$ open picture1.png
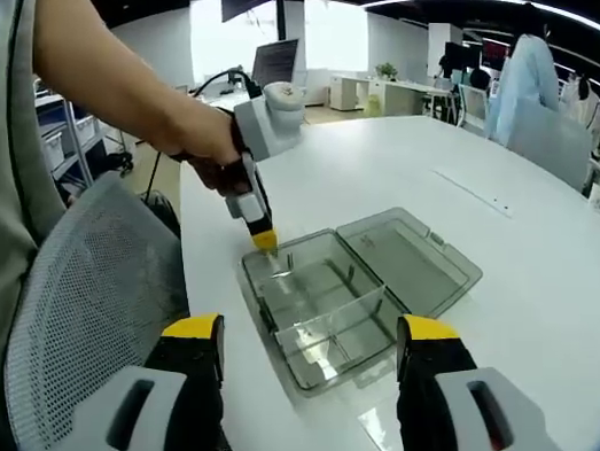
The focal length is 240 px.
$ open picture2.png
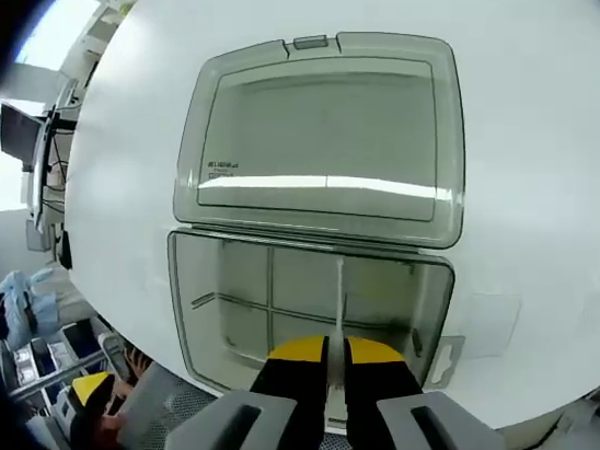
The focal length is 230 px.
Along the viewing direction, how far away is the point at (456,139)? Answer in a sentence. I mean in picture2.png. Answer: From the lens, the point at (456,139) is about 0.09 m away.
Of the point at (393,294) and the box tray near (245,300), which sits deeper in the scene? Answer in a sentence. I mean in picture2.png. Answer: Ranking the point at (393,294) and the box tray near (245,300) by depth, the farther comes out as the box tray near (245,300).
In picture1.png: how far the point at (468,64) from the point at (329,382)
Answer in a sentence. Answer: The Euclidean distance from the point at (468,64) to the point at (329,382) measures 4.33 m.
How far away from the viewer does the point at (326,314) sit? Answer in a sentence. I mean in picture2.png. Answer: Seen from the camera, the point at (326,314) lies at a depth of 0.15 m.
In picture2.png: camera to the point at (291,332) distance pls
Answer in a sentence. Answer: The camera sees the point at (291,332) at a depth of 0.16 m.
